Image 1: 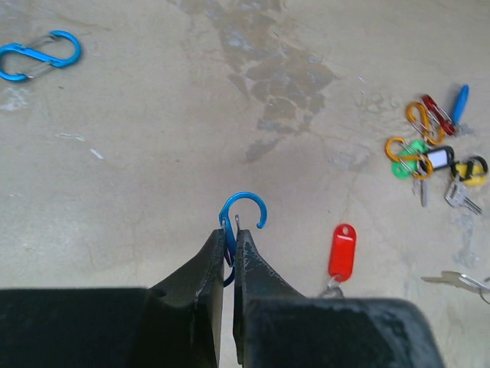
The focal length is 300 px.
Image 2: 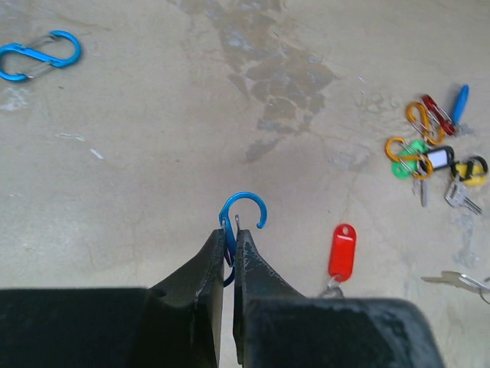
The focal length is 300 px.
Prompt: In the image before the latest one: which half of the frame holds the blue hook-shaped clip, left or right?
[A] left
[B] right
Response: [A]

